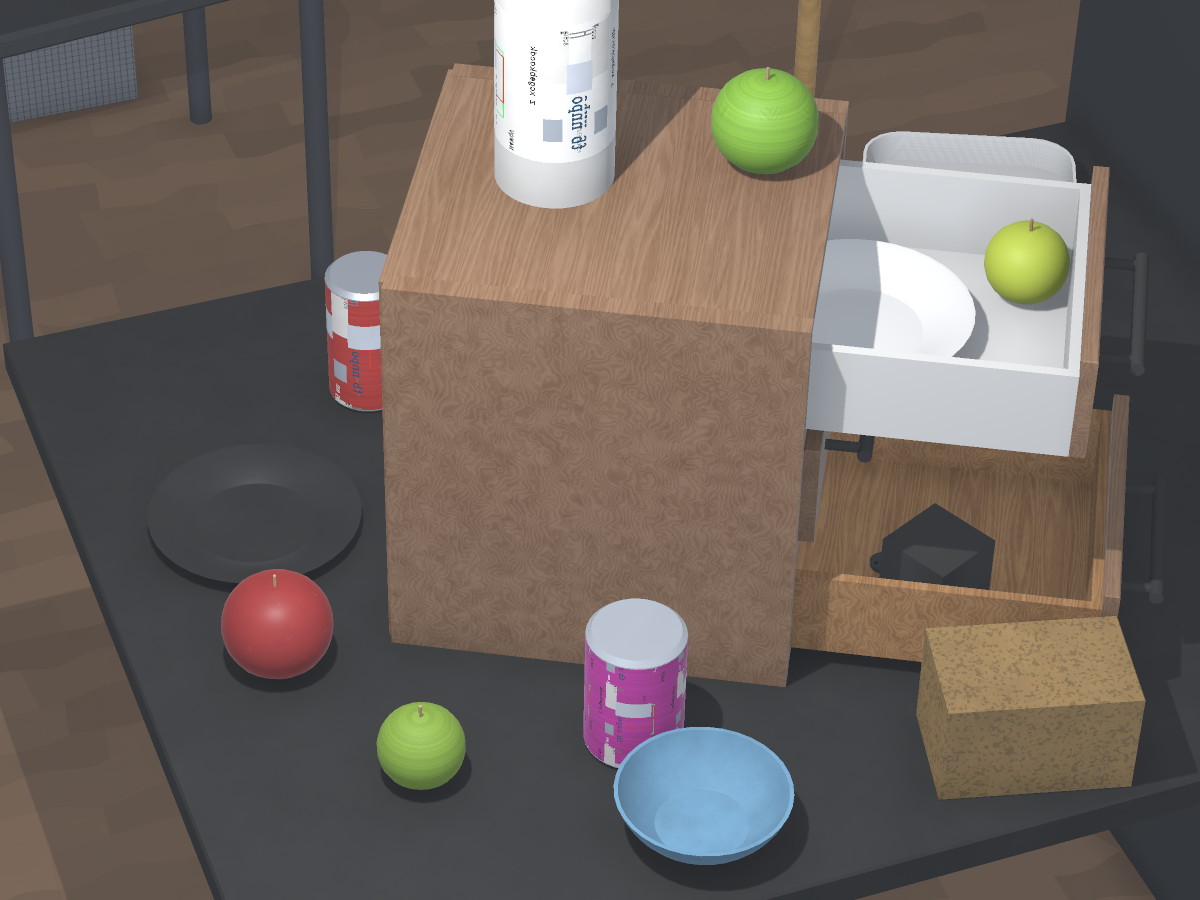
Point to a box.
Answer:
[1029, 707]

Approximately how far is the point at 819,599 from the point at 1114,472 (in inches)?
10.07

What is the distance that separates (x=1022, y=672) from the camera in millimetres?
2459

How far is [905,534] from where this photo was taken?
258.6 cm

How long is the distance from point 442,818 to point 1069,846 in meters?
1.13

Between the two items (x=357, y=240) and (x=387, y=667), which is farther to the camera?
(x=357, y=240)

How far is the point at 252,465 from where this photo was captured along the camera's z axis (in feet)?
9.00

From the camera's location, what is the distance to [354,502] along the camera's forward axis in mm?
2704

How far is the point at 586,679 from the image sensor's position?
2474mm

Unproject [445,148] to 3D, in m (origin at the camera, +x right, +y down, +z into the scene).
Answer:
(-0.114, -0.223, 2.519)

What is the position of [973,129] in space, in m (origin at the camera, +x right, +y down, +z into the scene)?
(0.480, -0.412, 4.386)

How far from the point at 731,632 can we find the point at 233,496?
441mm

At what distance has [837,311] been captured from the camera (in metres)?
2.54

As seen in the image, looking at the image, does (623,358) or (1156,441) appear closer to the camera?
(623,358)

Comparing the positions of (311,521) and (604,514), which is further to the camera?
(311,521)

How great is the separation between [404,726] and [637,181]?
43.1 cm

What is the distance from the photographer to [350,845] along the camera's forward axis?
7.998ft

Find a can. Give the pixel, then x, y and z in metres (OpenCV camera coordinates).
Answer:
(354,330), at (-0.198, -0.097, 2.756)

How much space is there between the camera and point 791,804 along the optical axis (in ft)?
7.95
